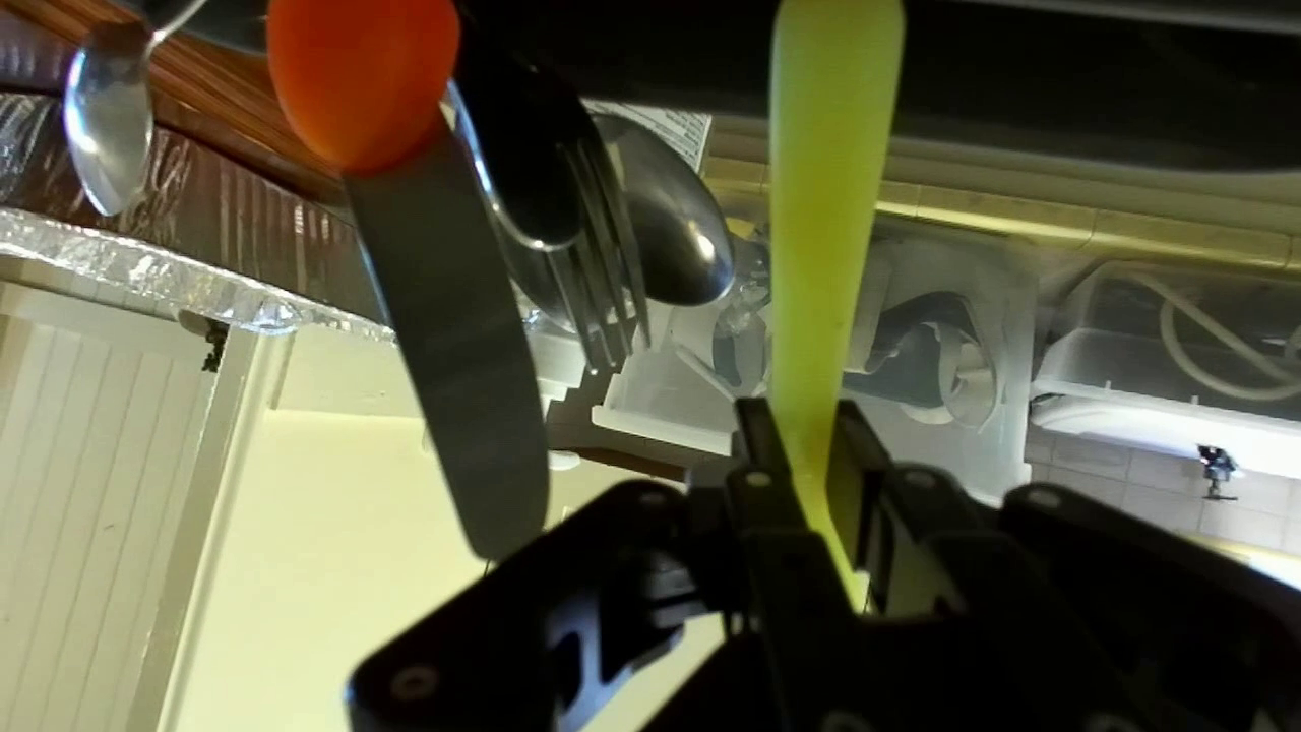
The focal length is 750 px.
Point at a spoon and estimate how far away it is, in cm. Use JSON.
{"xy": [676, 218], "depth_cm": 19.5}
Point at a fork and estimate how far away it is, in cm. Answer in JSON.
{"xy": [600, 255], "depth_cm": 18.1}
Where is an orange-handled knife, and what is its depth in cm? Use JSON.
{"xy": [447, 336], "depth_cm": 12.6}
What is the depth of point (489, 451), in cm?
12.4
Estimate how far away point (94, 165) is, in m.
0.214
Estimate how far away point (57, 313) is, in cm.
184.4
